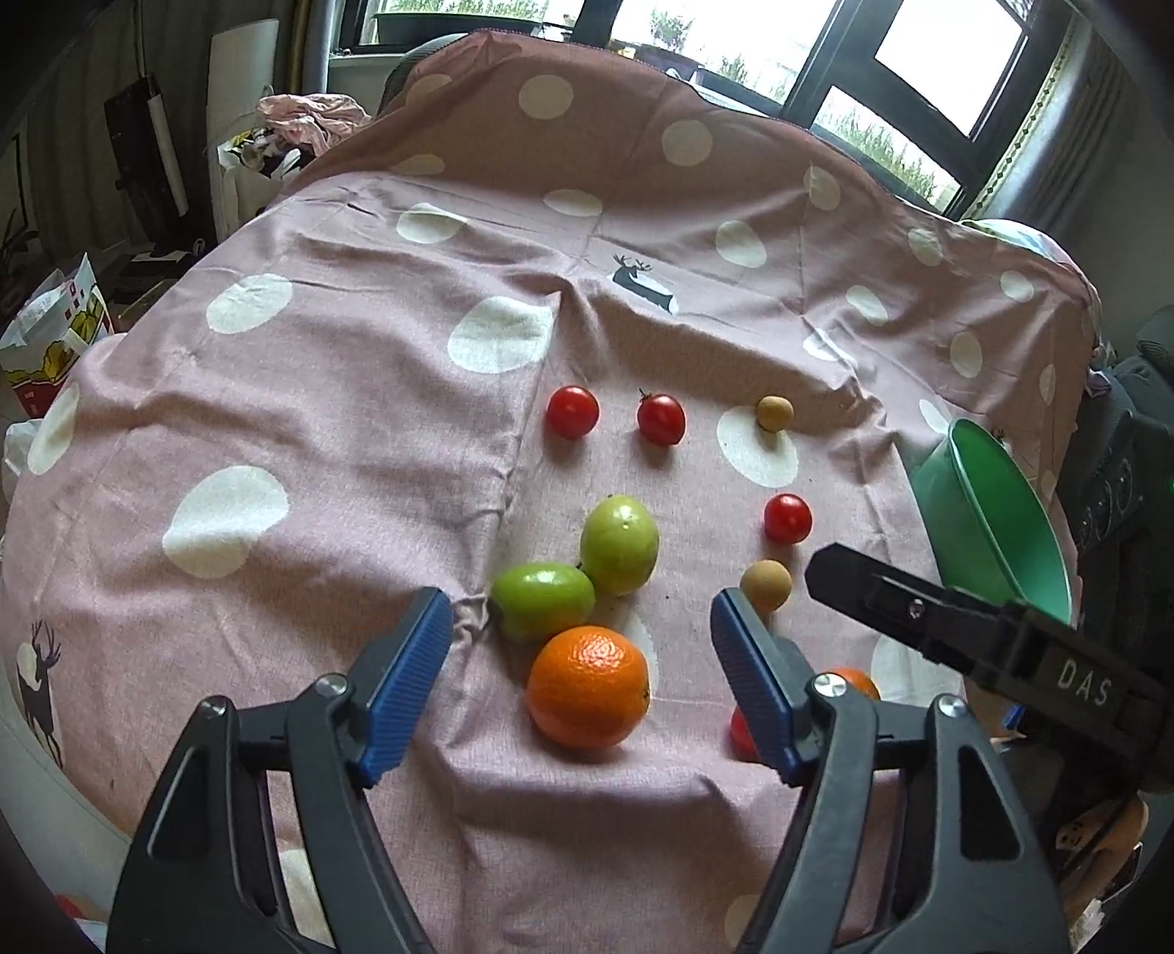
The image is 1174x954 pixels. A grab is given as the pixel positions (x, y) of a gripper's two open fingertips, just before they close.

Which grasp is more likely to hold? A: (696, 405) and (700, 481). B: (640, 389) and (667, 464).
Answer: B

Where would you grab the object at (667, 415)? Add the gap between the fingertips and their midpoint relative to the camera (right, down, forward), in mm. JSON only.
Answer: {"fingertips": [[634, 387], [683, 466]], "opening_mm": 62, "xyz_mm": [41, -33, 263]}

